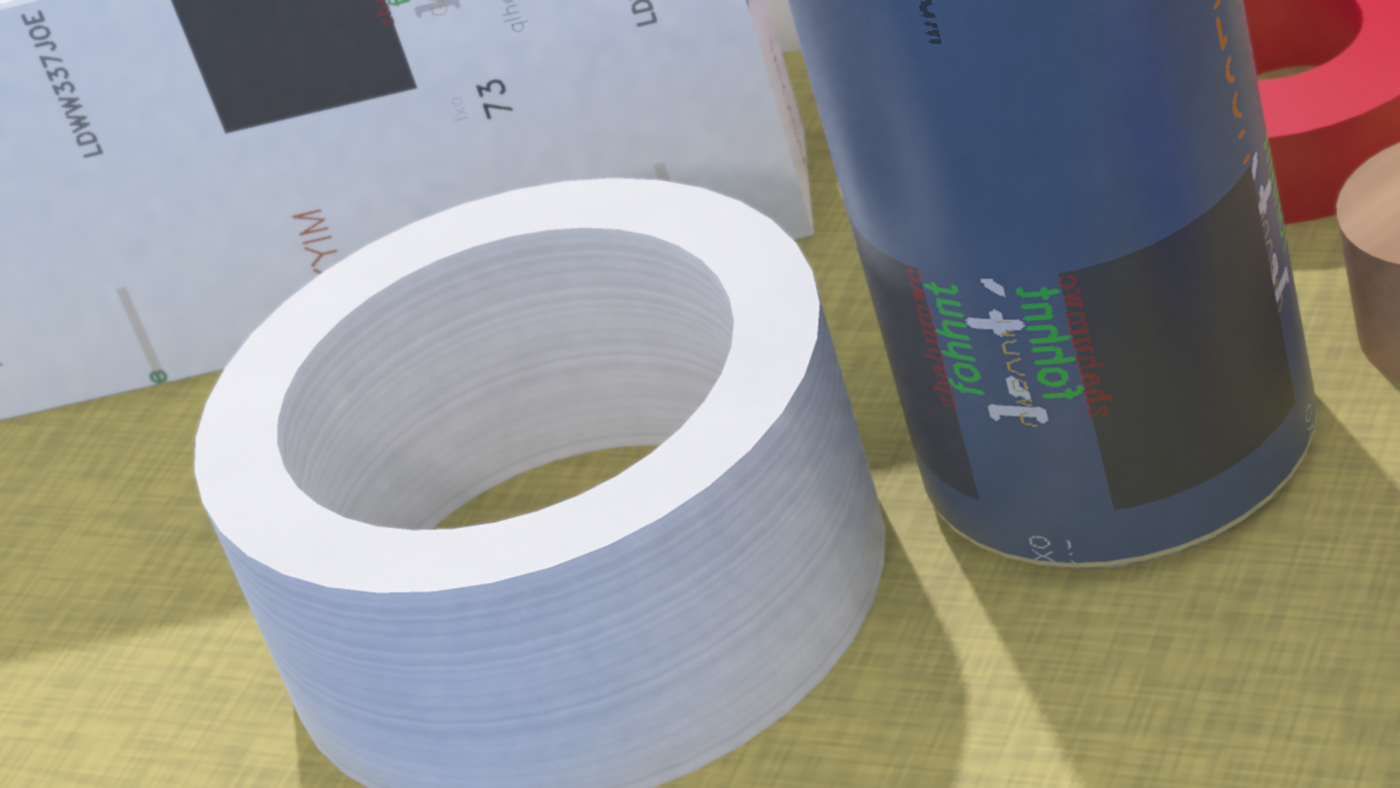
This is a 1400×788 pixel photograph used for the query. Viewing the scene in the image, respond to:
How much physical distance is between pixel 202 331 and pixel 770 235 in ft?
0.460

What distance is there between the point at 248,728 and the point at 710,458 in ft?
0.343

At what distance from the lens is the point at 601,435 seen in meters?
0.592

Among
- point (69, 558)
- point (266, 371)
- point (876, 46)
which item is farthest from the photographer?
point (69, 558)

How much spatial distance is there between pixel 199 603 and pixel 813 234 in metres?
0.134

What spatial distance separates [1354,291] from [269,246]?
0.202m

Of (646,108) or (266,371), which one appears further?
(646,108)

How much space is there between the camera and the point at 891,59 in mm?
478

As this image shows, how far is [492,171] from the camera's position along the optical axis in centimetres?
61.7

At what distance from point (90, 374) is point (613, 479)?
0.172m

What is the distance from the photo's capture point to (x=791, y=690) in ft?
1.729

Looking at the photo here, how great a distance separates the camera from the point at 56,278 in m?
0.629

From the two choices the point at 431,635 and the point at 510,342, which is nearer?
the point at 431,635

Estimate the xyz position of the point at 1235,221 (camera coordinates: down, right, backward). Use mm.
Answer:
(-26, 80, -503)

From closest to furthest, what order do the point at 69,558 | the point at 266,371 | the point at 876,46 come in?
the point at 876,46 < the point at 266,371 < the point at 69,558

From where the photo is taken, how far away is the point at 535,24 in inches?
23.56

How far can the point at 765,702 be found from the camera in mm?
524

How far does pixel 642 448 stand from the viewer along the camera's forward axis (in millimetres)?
591

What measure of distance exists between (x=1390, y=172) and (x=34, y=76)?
9.42 inches

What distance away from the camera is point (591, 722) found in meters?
0.512

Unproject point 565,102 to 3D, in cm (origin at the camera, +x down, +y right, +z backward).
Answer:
(-5.3, -2.4, -60.9)

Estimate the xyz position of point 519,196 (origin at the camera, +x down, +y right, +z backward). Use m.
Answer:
(-0.034, -0.031, -0.575)
